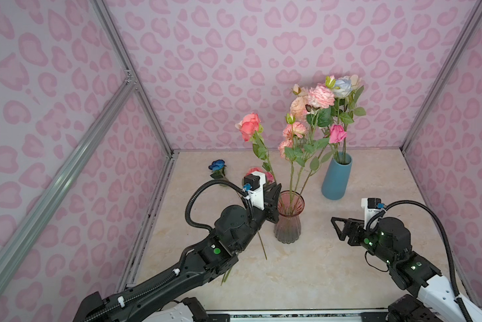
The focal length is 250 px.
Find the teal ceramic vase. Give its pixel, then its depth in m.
(334, 187), 1.039 m
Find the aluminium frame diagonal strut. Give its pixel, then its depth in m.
(102, 120), 0.772 m
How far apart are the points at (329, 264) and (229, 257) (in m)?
0.459
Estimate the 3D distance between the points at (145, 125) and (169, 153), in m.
0.202
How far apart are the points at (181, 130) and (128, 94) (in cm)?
30.9
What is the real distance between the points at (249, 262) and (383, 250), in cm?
46.0
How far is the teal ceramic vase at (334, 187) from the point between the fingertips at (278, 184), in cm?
42.1
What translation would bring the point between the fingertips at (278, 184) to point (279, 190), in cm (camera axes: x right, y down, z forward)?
0.3, 1.7, -1.2
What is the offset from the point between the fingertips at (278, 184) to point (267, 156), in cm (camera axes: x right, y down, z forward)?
-3.1, -8.1, 4.5
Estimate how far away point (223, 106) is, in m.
1.084
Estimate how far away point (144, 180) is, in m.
1.068
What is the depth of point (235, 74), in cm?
97.4
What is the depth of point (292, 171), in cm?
77.1
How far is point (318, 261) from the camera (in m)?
0.883
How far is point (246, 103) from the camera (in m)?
1.080
